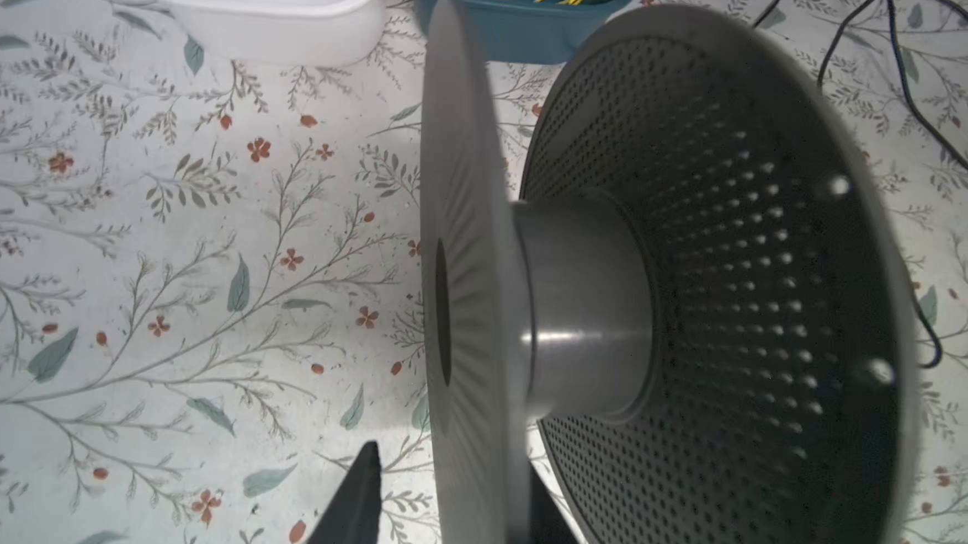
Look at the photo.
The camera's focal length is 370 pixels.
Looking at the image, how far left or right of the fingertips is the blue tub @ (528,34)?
right 6.5 centimetres
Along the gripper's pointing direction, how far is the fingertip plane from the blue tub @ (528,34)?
~22.8 centimetres
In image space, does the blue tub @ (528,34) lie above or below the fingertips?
above
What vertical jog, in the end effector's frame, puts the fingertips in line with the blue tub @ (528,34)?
up 9.7 centimetres
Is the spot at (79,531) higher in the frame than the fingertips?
no
